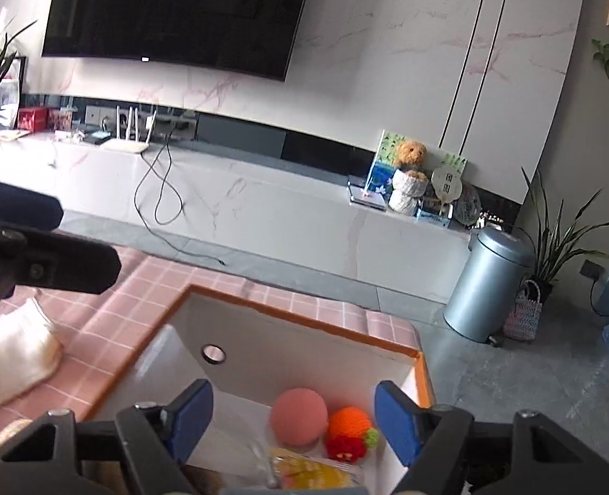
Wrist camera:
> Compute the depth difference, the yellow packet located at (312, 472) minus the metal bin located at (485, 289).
Approx. -110.2 cm.
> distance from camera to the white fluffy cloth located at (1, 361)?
Approx. 31.2 cm.
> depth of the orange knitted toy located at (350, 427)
Approx. 33.5 cm.
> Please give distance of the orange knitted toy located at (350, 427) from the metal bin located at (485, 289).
Approx. 123.2 cm.
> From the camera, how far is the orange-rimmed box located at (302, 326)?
Approx. 33.7 cm.
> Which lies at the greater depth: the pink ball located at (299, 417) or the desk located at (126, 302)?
The desk.
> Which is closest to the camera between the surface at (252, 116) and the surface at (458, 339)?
The surface at (458, 339).
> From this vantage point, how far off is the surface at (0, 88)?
Approx. 158.0 cm.
